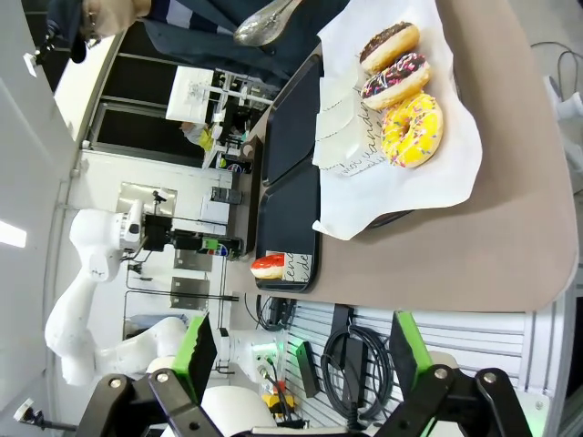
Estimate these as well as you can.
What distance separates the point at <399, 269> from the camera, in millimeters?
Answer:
Somewhere near 395 mm.
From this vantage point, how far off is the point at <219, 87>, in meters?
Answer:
Its depth is about 2.572 m.
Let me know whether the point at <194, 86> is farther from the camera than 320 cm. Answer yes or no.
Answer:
no
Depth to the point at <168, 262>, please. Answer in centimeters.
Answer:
That's 337.3 cm.
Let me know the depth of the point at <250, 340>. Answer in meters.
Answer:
Its depth is about 1.054 m.
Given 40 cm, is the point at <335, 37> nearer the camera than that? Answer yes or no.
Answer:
no
